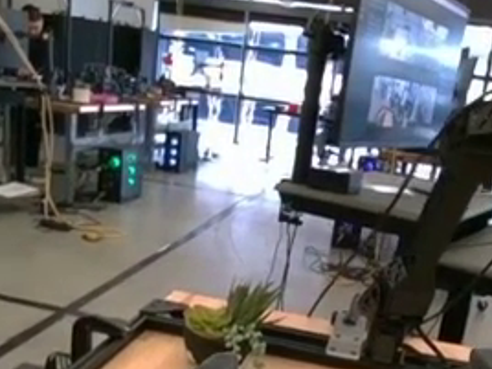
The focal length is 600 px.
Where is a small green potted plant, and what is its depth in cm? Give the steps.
Position in the image: (223, 329)
Endpoints: (184, 338), (264, 349)
Size in pixels = √((264 − 184)² + (349 − 338)²) = 81 px
True size ≈ 10.9 cm
Distance from the camera = focal length × true size / size in pixels = 600 × 10.9 / 81 = 80.7 cm
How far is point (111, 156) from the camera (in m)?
4.981
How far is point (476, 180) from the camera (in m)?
0.704
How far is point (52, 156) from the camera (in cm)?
455.5
